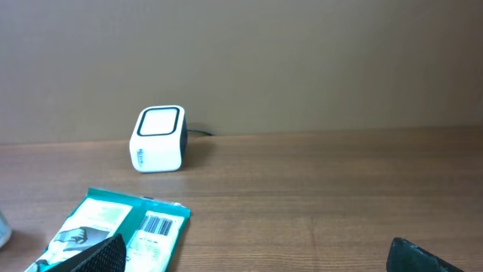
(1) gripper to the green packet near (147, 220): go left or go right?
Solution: left
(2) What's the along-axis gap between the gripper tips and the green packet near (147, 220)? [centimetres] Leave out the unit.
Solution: 20.3
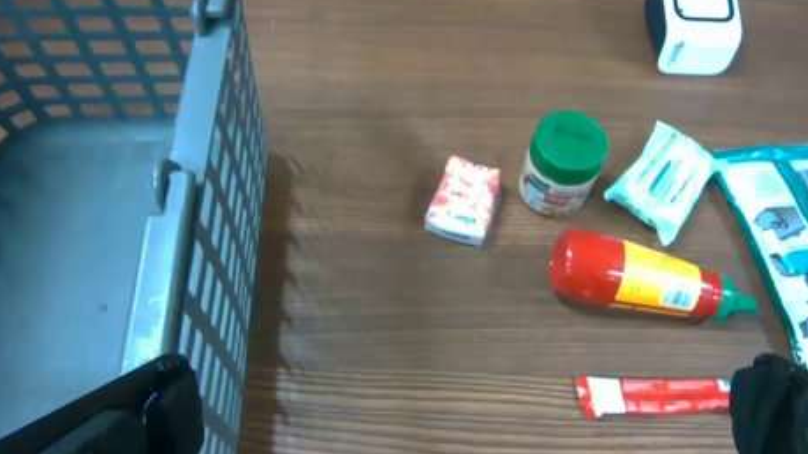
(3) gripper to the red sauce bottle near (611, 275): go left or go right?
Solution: right
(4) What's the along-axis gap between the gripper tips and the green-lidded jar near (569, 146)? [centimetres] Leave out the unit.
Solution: 38.5
